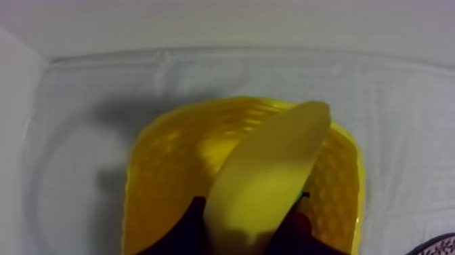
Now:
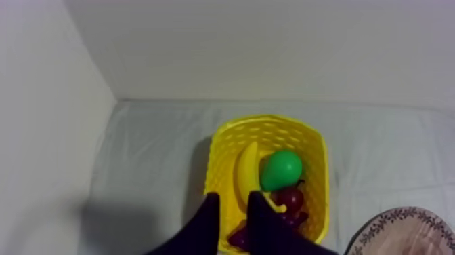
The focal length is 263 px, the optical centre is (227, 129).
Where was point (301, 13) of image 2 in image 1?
out of view
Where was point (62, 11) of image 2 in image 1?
out of view
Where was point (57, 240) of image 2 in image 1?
out of view
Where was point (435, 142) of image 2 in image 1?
out of view
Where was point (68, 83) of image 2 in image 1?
out of view
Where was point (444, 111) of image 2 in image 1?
out of view
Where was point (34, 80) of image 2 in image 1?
out of view
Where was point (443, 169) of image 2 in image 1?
out of view
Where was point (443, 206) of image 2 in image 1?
out of view
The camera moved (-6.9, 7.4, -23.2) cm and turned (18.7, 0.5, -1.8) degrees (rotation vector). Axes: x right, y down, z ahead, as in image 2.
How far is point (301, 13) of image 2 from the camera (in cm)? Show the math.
Same point in image 1: out of view, so can't triangulate
Estimated depth ≈ 41.3 cm
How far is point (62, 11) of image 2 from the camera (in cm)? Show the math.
Same point in image 1: out of view, so can't triangulate
Estimated depth ≈ 40.0 cm
